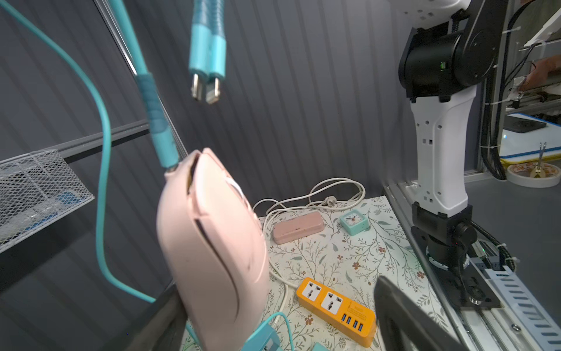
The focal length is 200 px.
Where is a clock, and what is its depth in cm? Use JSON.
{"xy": [355, 223], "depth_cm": 56.2}
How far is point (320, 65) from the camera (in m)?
0.586
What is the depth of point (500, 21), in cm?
23.1
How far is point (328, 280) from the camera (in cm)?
47.4
